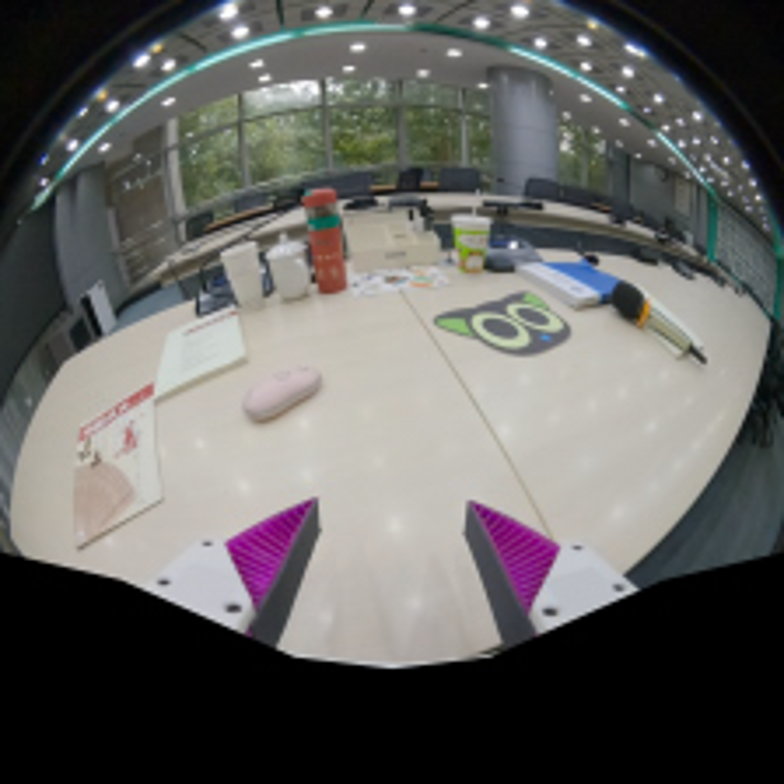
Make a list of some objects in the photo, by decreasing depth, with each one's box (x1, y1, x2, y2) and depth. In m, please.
- black office chair: [234, 192, 270, 214], 3.465 m
- black office chair: [186, 210, 214, 242], 3.445 m
- black office chair: [560, 186, 595, 210], 3.138 m
- black office chair: [525, 178, 560, 203], 2.764 m
- black office chair: [438, 168, 480, 192], 2.684 m
- black office chair: [396, 168, 424, 192], 2.501 m
- black office chair: [273, 186, 304, 210], 2.196 m
- beige box: [343, 210, 441, 273], 0.693 m
- green and white cup: [452, 214, 490, 273], 0.565 m
- white ceramic mug: [266, 234, 312, 301], 0.559 m
- white paper cup: [220, 242, 262, 308], 0.511 m
- red bottle: [301, 189, 346, 294], 0.510 m
- cat face mouse pad: [434, 290, 570, 357], 0.479 m
- white notebook: [154, 308, 245, 399], 0.475 m
- pink computer mouse: [242, 368, 322, 420], 0.345 m

